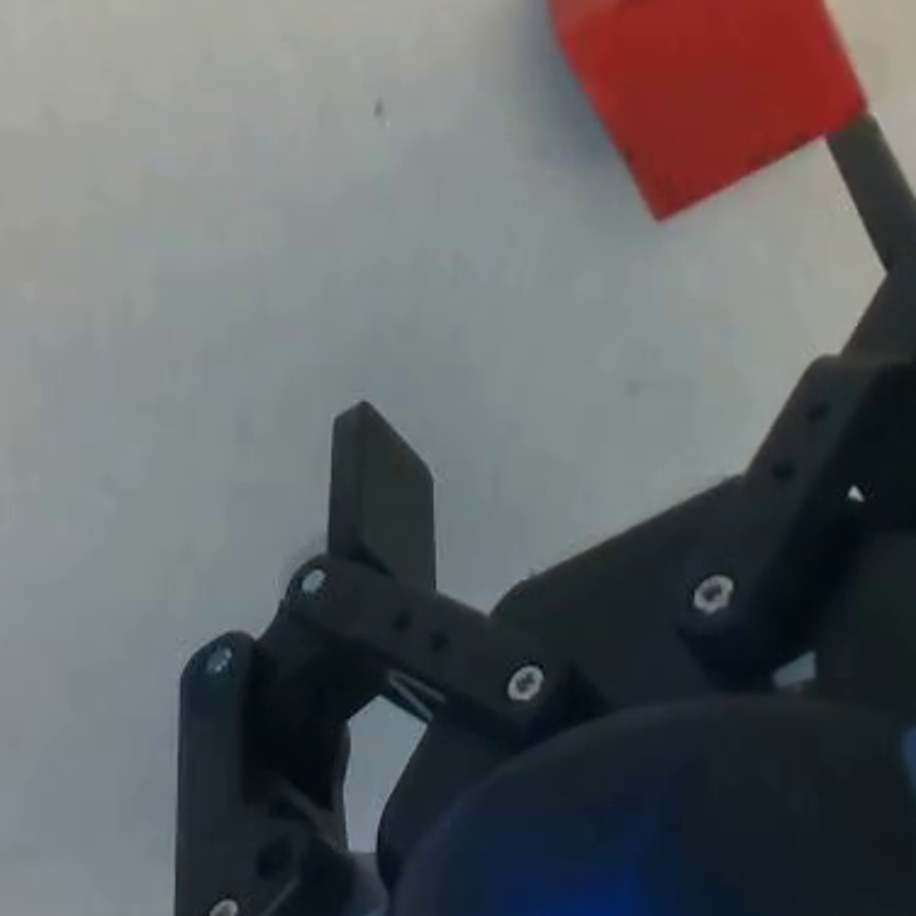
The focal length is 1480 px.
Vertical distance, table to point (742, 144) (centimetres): 5.1
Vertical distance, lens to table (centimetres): 33.8
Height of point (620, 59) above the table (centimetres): 5.1
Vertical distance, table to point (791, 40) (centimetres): 5.1
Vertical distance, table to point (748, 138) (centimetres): 5.1
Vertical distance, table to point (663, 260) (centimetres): 0.0
